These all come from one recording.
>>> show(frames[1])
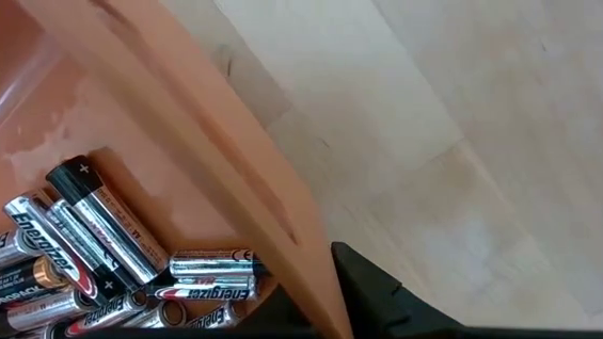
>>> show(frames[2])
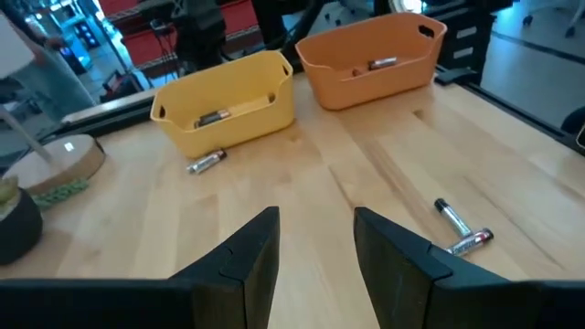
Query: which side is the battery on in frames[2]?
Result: right
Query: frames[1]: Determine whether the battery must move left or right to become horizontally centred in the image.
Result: right
